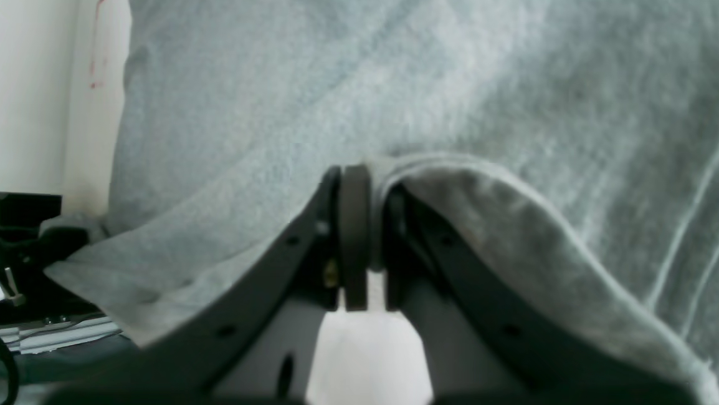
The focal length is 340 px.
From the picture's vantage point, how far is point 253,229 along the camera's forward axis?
0.317 meters

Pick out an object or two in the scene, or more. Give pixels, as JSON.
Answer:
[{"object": "grey cloth", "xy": [456, 189]}]

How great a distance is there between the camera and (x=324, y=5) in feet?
0.892

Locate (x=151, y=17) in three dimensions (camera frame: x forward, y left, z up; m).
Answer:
(0.435, 0.258, 0.230)

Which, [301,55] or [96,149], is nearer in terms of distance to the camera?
[301,55]

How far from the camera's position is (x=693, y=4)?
13.8 cm

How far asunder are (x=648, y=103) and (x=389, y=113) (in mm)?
141

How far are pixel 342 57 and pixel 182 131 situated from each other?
0.227m

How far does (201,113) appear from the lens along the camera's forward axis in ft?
1.223

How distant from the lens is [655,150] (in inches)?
5.72

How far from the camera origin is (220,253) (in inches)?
13.24

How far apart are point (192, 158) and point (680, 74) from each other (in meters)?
0.401

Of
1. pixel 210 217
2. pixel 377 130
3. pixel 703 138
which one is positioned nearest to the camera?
pixel 703 138

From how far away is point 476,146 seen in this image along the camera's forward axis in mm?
190

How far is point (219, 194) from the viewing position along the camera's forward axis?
34.0 centimetres

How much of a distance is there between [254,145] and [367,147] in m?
0.128

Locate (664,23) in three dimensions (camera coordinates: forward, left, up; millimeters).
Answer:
(145, -134, 79)
